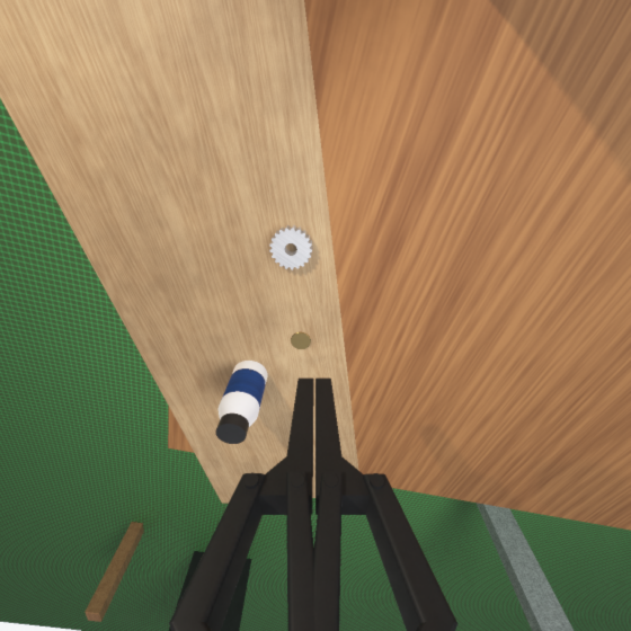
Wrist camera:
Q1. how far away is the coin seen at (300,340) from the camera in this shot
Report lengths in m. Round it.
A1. Roughly 0.33 metres.

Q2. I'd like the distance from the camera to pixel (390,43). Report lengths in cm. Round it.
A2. Roughly 21 centimetres.

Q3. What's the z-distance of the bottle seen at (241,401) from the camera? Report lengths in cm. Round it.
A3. Approximately 29 centimetres.

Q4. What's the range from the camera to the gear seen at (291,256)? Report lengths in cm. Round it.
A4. 27 centimetres from the camera.

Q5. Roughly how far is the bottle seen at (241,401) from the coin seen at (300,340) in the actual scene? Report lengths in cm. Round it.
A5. Roughly 9 centimetres.

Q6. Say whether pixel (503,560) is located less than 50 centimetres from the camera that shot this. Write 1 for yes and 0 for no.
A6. 0

